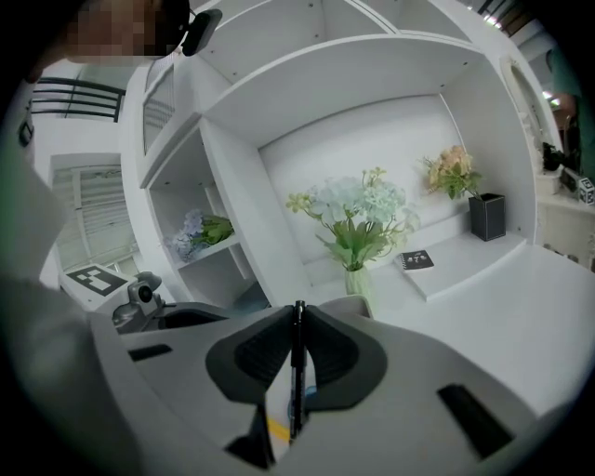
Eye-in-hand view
Question: Please report the distance between the lens and the small booklet at 415,261. Report lengths in centimeters. Tell me briefly.
Answer: The z-distance from the camera to the small booklet at 415,261 is 32.3 cm.

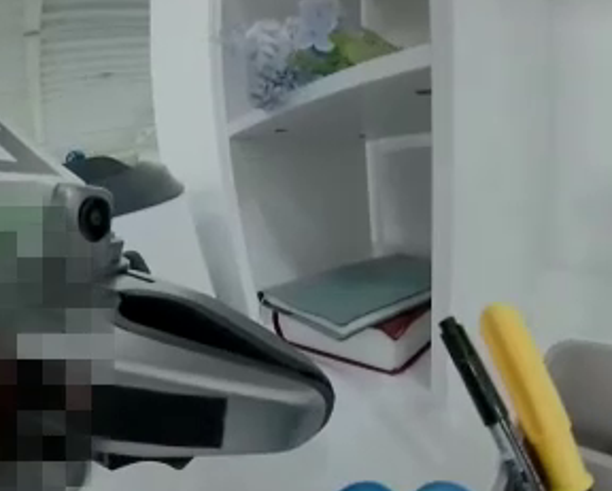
Question: Please report the distance between the lens and the pens at 538,404. Report lengths in centimeters. Tell me briefly.
Answer: The z-distance from the camera to the pens at 538,404 is 9.5 cm.

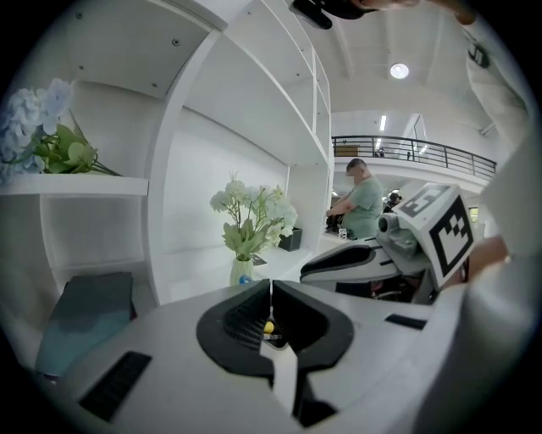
Question: Please report the distance between the lens and the spot at 329,289. Report lengths in centimeters. Tell me briefly.
Answer: The z-distance from the camera to the spot at 329,289 is 11.7 cm.

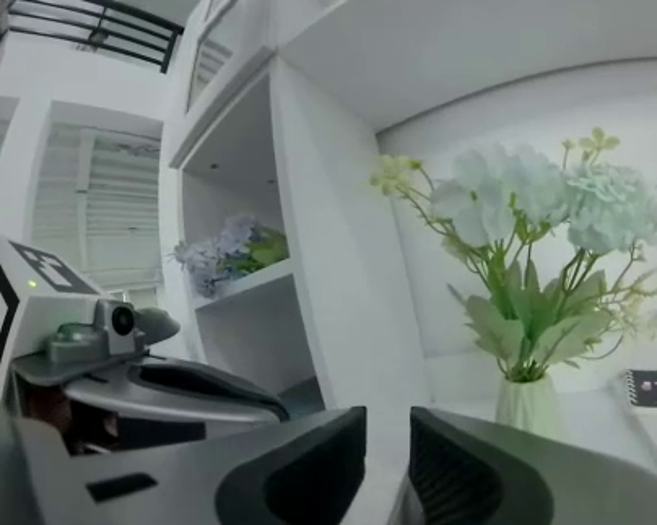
Question: Please report the distance between the lens and the spot at 366,262. Report lengths in centimeters. Tell me briefly.
Answer: The z-distance from the camera to the spot at 366,262 is 30.1 cm.

